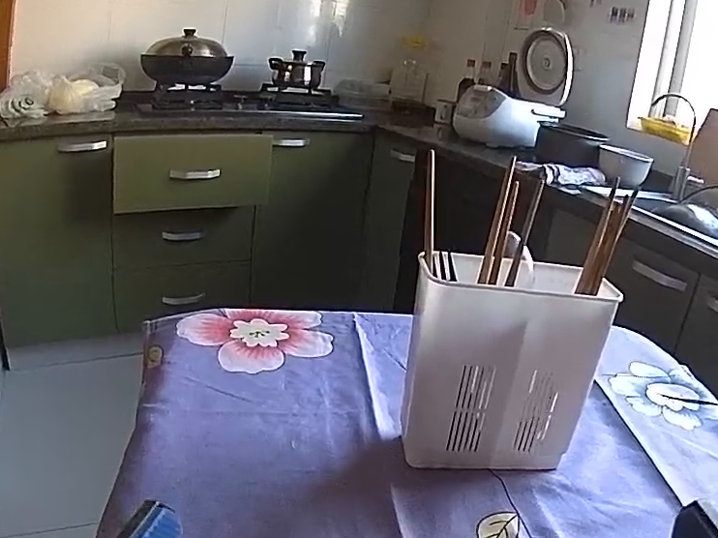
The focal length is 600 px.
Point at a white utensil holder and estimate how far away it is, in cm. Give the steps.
Location: (509, 376)
Endpoints: (408, 356), (592, 378)
Size in pixels = sqrt((592 - 408)^2 + (378 - 356)^2) = 185 px
True size: about 14.1 cm
Depth = focal length * true size / size in pixels = 600 * 14.1 / 185 = 45.7 cm
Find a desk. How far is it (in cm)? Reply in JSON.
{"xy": [276, 484], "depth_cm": 41.7}
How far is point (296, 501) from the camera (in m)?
0.41
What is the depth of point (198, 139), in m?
1.54
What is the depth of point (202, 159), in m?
1.58
